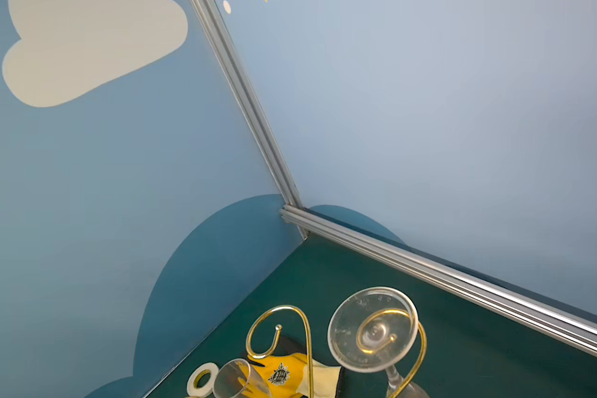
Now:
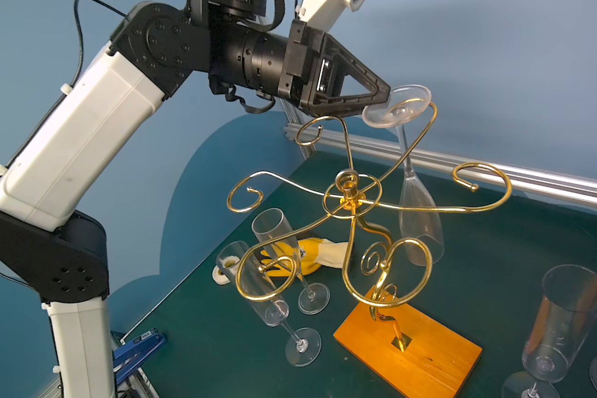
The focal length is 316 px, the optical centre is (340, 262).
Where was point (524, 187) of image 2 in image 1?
[543, 326]
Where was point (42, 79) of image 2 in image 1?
[3, 195]
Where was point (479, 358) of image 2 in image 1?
out of view
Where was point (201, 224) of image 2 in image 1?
[183, 320]
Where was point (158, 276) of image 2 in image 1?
[130, 379]
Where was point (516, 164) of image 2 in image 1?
[533, 294]
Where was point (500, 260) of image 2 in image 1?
out of view
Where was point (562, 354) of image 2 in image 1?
out of view
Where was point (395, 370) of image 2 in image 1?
out of view
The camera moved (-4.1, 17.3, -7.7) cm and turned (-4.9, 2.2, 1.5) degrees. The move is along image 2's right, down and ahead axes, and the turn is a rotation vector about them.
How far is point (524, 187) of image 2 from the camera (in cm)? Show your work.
Same point in image 1: (543, 326)
Lens distortion: small, but non-square pixels can throw off triangulation
Estimated depth ≈ 59.3 cm
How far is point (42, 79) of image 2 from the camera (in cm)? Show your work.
Same point in image 1: (3, 195)
Lens distortion: small, but non-square pixels can throw off triangulation
Estimated depth ≈ 55.6 cm
